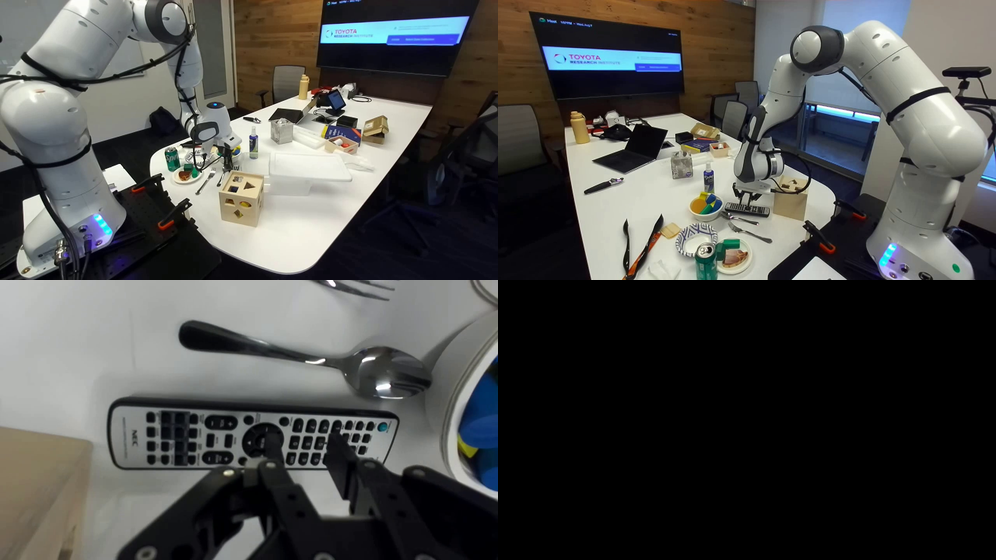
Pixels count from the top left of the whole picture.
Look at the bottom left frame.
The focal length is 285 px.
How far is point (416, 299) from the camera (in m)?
0.199
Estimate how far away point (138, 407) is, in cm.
17.8
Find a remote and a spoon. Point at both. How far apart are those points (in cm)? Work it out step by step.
Remote: pixel (237, 435), depth ≈ 19.8 cm
Spoon: pixel (383, 373), depth ≈ 20.5 cm
Gap across the image ≈ 11.3 cm
Depth gap = 20.5 - 19.8 = 0.7 cm
Distance = √(gap across the image² + depth gap²) = √(11.3² + 0.7²) = 11.3 cm
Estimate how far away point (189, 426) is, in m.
0.189
